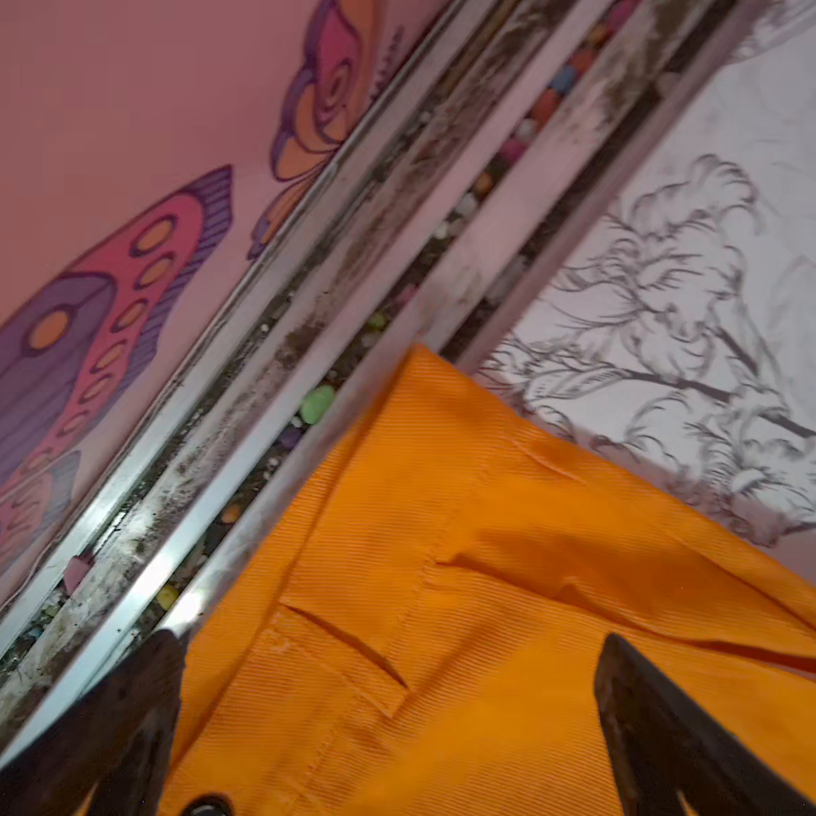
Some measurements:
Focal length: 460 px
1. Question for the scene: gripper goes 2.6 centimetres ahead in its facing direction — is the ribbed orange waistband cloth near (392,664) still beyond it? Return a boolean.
True
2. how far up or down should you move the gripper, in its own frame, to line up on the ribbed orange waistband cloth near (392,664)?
Down by 7.0 centimetres
